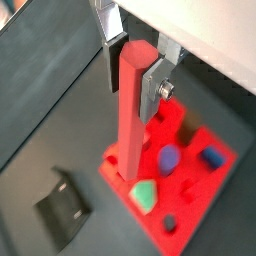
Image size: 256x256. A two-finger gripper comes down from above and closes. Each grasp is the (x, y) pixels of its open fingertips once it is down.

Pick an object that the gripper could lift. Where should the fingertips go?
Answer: [[66, 195], [75, 176]]

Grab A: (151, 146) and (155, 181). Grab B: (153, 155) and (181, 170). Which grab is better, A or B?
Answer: B

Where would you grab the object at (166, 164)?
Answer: [[154, 152], [180, 169]]

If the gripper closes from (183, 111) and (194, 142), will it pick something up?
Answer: Yes

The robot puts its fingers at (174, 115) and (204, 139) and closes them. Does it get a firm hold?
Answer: Yes

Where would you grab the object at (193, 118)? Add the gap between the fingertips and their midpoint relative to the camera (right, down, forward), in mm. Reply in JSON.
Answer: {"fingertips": [[174, 132], [203, 120]], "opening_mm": 60, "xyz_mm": [128, -2, 313]}

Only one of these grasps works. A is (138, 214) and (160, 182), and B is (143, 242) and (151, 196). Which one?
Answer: A

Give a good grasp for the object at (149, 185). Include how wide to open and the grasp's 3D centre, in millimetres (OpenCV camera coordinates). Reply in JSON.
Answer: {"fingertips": [[141, 217], [149, 174]], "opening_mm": 62, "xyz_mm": [39, 97, 298]}

